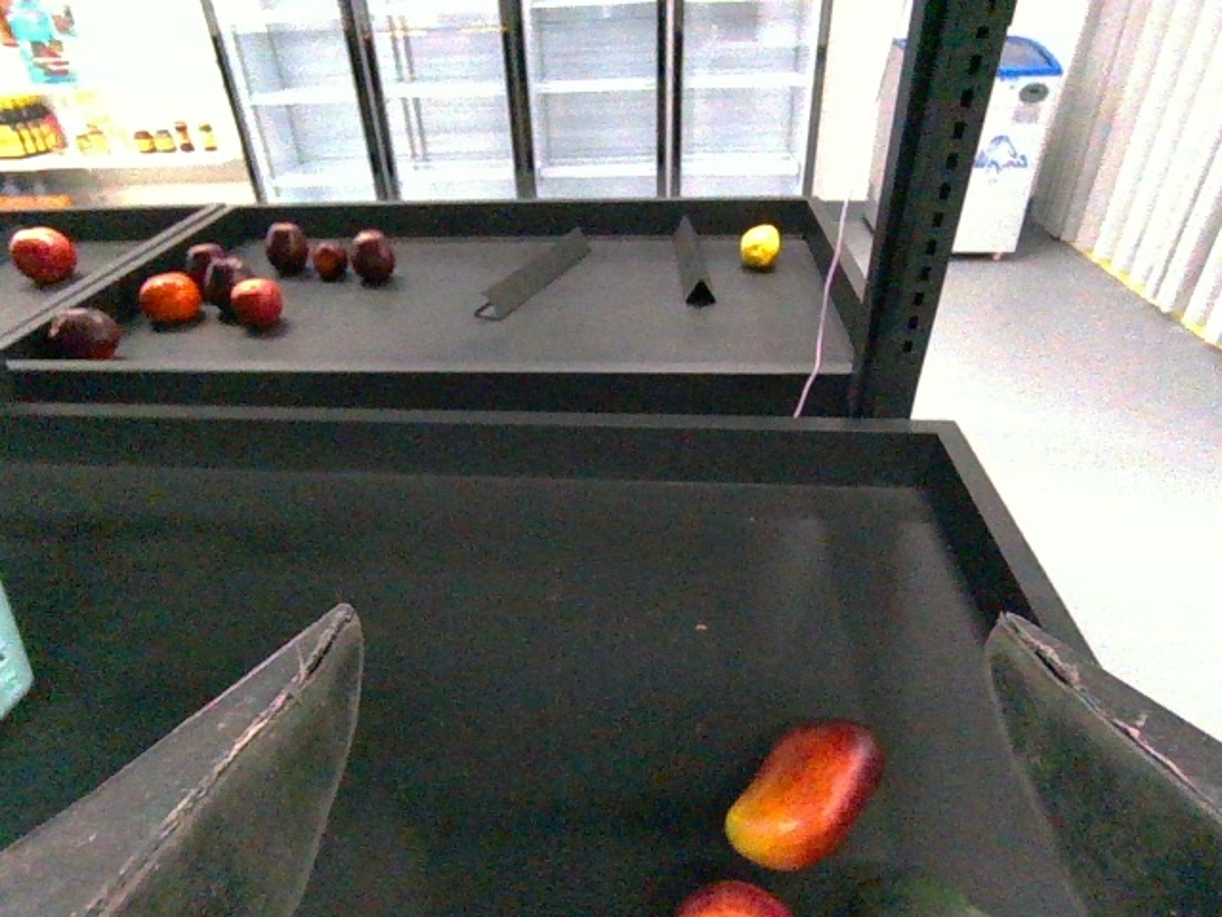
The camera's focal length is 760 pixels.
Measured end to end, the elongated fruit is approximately 0.110 metres.
